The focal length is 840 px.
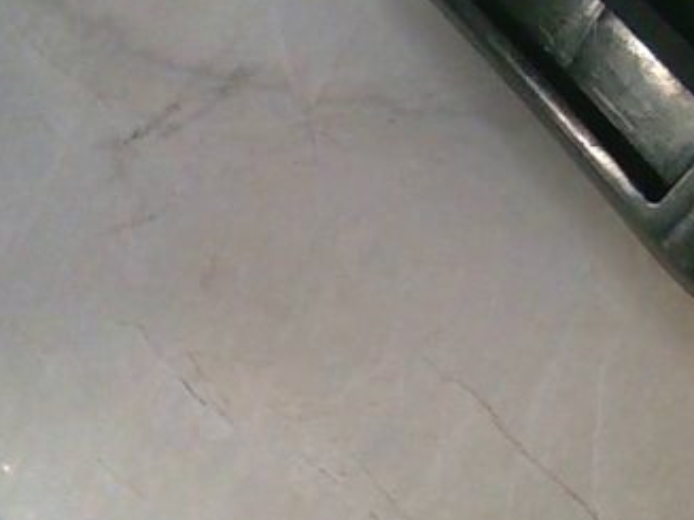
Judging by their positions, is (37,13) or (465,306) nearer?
(465,306)

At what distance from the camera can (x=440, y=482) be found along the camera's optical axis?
0.549 ft

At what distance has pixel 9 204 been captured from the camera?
0.221m

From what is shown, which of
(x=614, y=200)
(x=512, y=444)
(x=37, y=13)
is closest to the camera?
(x=614, y=200)

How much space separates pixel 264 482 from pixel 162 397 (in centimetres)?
3.2

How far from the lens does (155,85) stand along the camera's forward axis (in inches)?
8.53

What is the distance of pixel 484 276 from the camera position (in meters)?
0.176

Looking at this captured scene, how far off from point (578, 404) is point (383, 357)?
0.134ft

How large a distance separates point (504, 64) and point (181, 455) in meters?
0.108

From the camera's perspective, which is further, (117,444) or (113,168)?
(113,168)

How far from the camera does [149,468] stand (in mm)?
188

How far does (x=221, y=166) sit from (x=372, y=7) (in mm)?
53

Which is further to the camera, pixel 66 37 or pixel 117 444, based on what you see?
pixel 66 37

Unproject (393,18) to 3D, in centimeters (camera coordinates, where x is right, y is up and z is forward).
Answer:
(1.1, 5.7, 20.0)

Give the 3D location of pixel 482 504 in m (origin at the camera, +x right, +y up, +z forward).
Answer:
(0.027, -0.048, 0.164)

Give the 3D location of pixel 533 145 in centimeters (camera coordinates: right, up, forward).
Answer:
(4.0, 2.5, 18.1)

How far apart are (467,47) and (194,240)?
3.08 inches

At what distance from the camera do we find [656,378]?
16.0 cm

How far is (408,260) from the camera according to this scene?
0.182 meters

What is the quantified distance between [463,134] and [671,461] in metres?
0.080

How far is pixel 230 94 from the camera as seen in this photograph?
0.686ft

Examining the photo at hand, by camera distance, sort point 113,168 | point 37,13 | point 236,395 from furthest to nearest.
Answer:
point 37,13 > point 113,168 > point 236,395

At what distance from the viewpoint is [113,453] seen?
191mm
